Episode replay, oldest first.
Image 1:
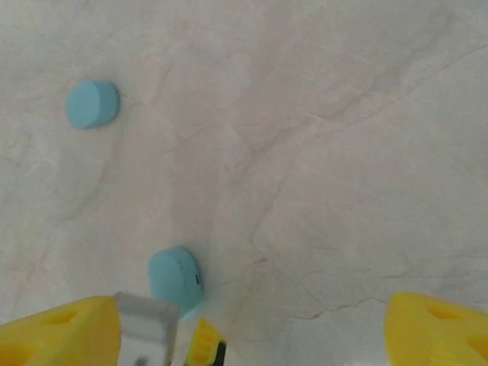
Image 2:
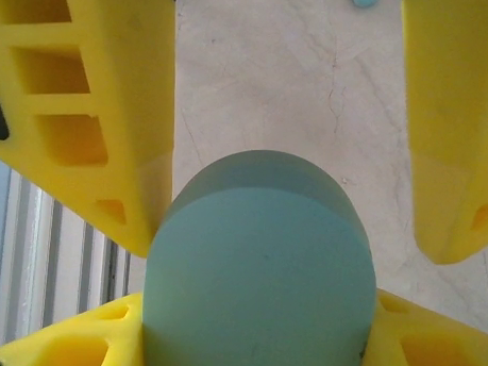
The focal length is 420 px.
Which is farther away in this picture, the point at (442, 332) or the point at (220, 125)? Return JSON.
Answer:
{"value": "point at (220, 125)"}
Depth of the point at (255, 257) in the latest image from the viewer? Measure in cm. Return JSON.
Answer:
{"value_cm": 6.5}
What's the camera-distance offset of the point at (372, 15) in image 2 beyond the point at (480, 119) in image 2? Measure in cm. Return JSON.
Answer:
{"value_cm": 25.0}
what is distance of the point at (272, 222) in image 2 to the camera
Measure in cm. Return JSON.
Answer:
{"value_cm": 6.3}
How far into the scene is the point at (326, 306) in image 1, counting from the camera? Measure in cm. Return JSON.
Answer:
{"value_cm": 29.0}
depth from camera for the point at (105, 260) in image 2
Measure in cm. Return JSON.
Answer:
{"value_cm": 33.3}
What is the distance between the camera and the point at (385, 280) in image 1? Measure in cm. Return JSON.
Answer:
{"value_cm": 26.1}
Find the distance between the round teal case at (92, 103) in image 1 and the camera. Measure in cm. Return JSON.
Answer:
{"value_cm": 37.8}
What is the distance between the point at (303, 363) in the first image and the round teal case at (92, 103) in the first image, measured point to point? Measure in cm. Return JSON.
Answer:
{"value_cm": 28.2}
